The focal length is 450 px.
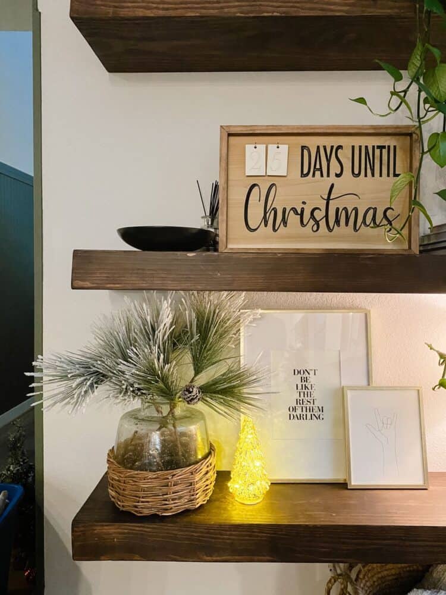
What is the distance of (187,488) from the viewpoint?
2.48 ft

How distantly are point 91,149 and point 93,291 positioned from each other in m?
0.30

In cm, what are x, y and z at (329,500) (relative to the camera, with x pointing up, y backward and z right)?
(-37, -82, 20)

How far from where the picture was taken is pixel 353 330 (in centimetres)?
93

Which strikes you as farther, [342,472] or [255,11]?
[342,472]

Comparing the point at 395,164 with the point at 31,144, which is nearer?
the point at 395,164

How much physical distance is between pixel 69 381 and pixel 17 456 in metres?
0.38

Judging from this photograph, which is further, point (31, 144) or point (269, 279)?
point (31, 144)

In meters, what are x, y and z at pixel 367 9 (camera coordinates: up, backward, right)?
(0.48, -0.74, 0.24)

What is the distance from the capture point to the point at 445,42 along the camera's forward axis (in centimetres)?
82

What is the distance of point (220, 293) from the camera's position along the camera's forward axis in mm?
855

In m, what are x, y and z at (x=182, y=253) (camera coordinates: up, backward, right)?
(0.07, -0.74, -0.07)

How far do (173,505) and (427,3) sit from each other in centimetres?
89

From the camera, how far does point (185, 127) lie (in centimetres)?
95

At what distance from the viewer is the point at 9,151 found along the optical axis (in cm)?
105

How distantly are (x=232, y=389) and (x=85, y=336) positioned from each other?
36 centimetres

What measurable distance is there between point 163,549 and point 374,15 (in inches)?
37.3

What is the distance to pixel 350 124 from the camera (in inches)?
37.0

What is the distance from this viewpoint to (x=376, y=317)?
961mm

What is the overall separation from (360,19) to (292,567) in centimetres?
109

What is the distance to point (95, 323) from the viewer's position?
3.16 feet
